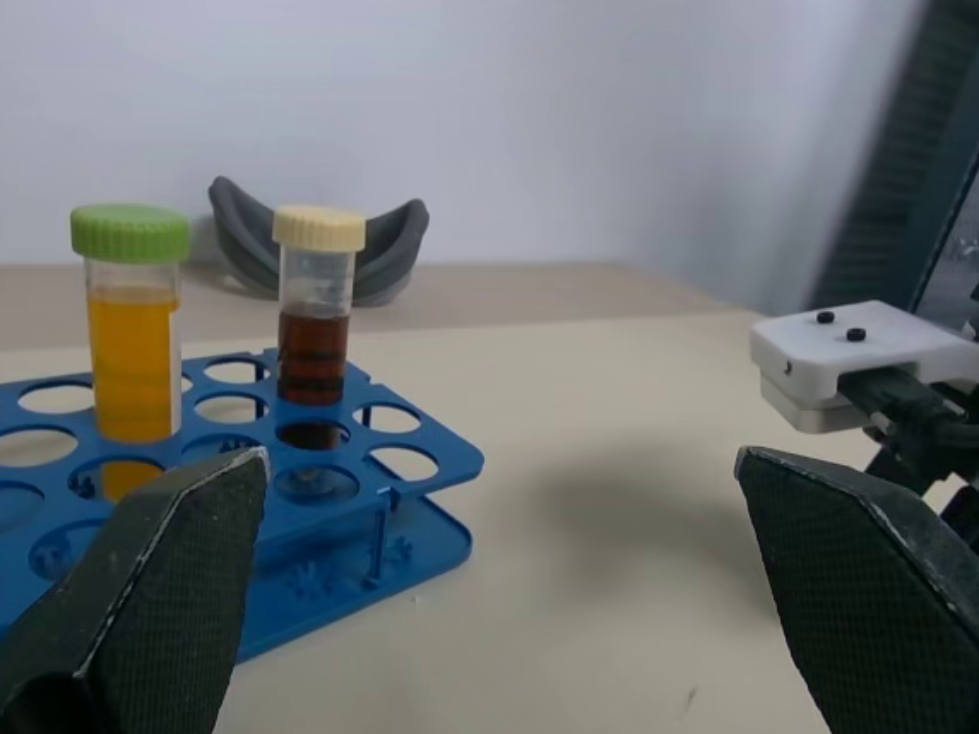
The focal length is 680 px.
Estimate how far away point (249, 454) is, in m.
0.095
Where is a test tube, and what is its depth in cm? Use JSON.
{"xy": [130, 247], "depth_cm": 20.2}
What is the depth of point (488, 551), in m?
0.275
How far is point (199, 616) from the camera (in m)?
0.075
